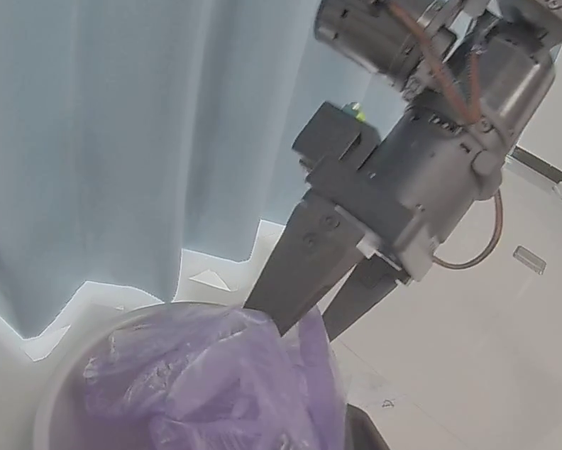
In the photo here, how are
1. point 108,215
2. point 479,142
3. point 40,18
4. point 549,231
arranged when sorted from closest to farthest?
point 479,142
point 40,18
point 108,215
point 549,231

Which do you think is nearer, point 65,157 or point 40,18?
point 40,18

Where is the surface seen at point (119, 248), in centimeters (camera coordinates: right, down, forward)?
(-25.1, 3.7, 55.2)

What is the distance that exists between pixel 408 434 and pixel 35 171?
63.8 cm

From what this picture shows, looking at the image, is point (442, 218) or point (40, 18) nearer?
point (442, 218)

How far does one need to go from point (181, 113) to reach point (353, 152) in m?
0.293

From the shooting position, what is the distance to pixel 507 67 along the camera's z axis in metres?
0.177

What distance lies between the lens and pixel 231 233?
0.670 metres

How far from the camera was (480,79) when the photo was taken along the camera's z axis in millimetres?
181

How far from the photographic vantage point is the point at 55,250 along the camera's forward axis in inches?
18.77

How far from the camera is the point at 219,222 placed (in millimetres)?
653

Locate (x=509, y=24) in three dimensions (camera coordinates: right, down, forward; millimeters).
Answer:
(136, -123, 181)

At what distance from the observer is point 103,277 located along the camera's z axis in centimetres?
58.2

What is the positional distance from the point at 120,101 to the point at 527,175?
219.7 centimetres

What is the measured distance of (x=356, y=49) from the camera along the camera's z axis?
0.659ft

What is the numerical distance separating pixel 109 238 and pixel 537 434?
32.43 inches

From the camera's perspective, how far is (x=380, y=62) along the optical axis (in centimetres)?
19.8

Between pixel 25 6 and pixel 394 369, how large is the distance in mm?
731

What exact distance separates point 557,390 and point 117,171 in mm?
926

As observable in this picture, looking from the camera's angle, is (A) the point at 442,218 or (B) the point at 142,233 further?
(B) the point at 142,233

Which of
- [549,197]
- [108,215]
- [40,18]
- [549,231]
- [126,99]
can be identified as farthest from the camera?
[549,197]

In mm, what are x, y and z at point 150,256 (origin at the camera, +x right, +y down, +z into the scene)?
(-203, 49, 560)

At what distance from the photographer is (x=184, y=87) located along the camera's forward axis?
40.9 cm
